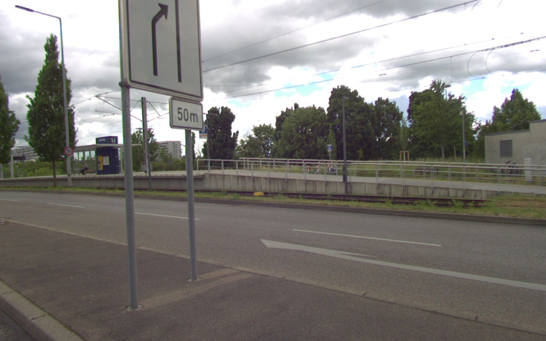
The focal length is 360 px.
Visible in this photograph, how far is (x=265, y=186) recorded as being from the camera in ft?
69.3

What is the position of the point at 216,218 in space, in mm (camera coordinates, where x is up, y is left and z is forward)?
(-1313, 1621, 10280)

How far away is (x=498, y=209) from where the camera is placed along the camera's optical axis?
1044cm

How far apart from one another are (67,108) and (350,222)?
77.6ft

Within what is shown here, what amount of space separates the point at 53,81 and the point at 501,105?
46.1 meters

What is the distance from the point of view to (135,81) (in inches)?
131

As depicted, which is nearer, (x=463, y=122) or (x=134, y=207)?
(x=134, y=207)

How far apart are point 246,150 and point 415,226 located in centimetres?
3571

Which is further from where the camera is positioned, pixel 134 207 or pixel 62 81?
pixel 62 81

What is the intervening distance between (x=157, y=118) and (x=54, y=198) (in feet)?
48.4

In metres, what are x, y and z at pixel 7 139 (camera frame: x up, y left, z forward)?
(2.68, 23.90, 31.37)

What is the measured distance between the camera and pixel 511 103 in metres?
42.5

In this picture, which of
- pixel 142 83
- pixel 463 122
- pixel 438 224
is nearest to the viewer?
pixel 142 83

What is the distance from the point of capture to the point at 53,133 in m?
24.1

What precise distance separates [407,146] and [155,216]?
30.4m

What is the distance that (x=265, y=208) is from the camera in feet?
39.8

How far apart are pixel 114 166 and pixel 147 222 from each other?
26.9 m

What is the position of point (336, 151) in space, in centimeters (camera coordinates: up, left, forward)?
(226, -773, 4451)

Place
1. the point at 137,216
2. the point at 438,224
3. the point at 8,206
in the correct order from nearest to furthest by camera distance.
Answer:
the point at 438,224, the point at 137,216, the point at 8,206

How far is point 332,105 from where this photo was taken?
4518 centimetres

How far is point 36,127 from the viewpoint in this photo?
78.6 feet

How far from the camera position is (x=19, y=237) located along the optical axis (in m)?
6.99
